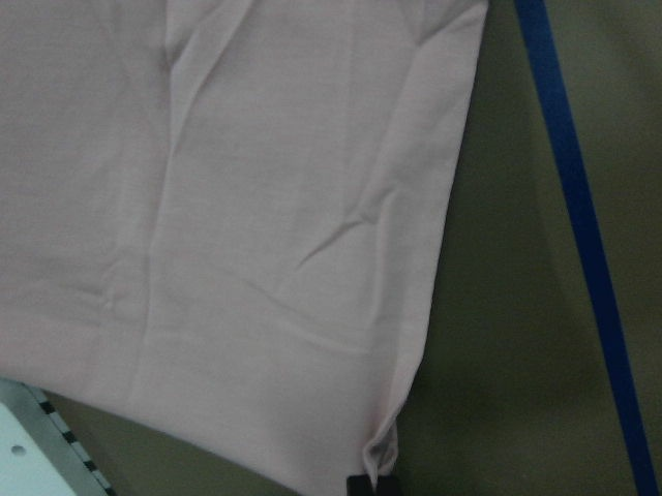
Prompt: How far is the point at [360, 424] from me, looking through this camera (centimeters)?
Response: About 21.1 centimeters.

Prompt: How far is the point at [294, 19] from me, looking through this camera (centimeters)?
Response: About 18.2 centimeters.

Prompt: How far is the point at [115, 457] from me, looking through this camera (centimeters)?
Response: About 24.6 centimeters.

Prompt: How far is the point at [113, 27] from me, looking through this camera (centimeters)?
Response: About 18.4 centimeters.

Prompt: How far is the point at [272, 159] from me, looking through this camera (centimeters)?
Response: About 19.7 centimeters.

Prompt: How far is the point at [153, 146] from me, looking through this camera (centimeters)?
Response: About 19.8 centimeters.

